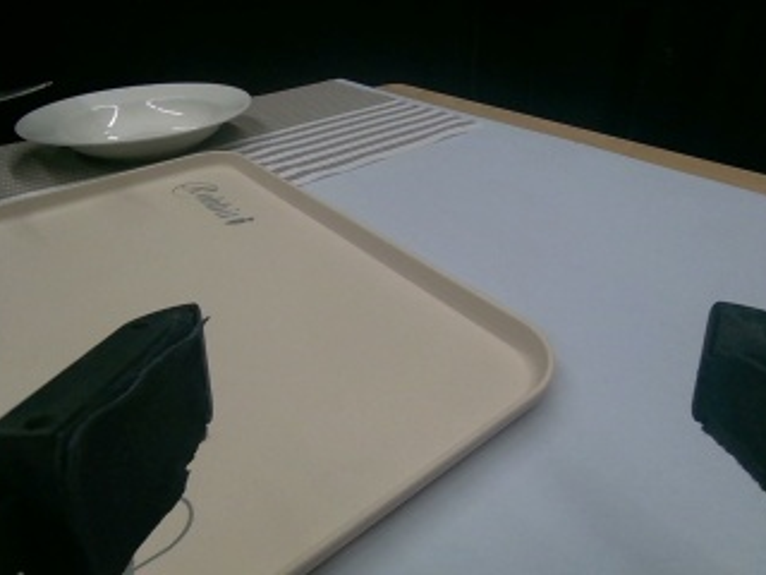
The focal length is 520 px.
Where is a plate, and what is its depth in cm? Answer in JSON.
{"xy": [123, 116], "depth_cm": 56.3}
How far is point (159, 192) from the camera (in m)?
0.416
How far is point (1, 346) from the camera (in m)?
0.261
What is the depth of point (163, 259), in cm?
32.8
